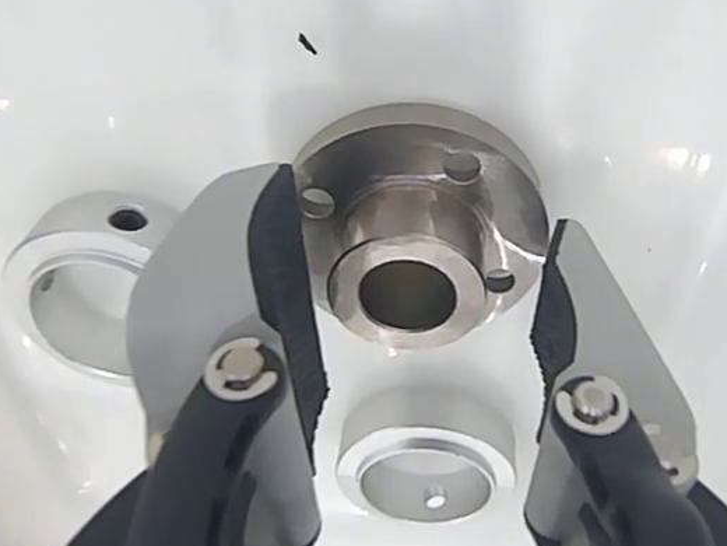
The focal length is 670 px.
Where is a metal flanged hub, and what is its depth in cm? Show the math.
Location: (422, 213)
Edges: (410, 105), (442, 344)
Size in the image = sqrt((442 - 410)^2 + (344 - 105)^2) = 241 px
Actual size ≈ 4.6 cm
Depth = focal length * actual size / size in the image = 670 * 4.6 / 241 = 12.8 cm
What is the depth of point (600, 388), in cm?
9.2
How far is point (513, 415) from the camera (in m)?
0.184
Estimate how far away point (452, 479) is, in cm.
19.4
